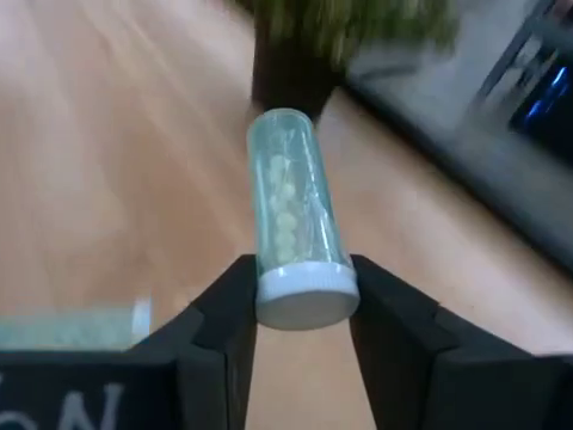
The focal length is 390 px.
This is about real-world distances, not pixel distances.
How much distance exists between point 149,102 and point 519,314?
29.9 centimetres

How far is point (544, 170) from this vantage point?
1.694 metres

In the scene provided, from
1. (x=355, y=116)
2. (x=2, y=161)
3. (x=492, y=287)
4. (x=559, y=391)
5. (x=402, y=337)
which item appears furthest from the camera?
(x=355, y=116)

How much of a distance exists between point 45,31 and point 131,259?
28.2 cm

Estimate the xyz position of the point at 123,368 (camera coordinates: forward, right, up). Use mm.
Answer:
(34, -15, -14)

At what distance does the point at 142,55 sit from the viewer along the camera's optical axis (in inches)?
13.99

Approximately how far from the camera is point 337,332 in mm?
199

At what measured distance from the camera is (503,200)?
1.036ft

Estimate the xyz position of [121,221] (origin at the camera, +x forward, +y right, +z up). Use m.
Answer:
(0.212, -0.093, -0.004)

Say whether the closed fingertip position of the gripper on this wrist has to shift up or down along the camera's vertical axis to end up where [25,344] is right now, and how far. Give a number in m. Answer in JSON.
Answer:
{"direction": "down", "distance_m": 0.032}

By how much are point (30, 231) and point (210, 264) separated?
95 millimetres

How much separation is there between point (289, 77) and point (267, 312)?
0.234 meters

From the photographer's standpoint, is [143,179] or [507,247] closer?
[143,179]

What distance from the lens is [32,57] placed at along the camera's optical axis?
0.306 m

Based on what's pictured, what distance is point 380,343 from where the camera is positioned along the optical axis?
0.083 metres

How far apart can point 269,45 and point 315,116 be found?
75 millimetres

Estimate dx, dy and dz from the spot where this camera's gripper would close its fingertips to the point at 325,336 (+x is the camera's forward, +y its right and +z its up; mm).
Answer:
(86, 15, -42)

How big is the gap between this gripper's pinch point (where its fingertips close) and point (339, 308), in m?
0.018

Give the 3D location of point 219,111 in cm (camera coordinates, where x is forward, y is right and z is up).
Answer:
(31.8, -5.6, 8.5)

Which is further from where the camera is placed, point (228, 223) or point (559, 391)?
point (228, 223)

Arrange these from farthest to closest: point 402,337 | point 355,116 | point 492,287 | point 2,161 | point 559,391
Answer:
1. point 355,116
2. point 492,287
3. point 2,161
4. point 402,337
5. point 559,391

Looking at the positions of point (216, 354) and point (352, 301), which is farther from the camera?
point (352, 301)

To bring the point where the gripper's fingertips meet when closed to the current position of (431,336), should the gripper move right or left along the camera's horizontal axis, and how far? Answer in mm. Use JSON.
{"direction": "right", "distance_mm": 21}

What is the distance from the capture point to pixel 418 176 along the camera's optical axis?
0.323 m

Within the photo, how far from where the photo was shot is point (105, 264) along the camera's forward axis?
0.190 meters

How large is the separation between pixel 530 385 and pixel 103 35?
1.407 feet

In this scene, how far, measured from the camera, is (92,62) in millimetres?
324
